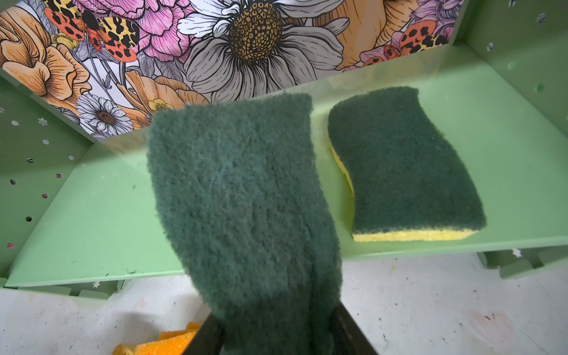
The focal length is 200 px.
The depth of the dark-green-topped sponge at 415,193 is 11.5 cm.
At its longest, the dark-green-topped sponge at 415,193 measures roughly 11.1 cm.
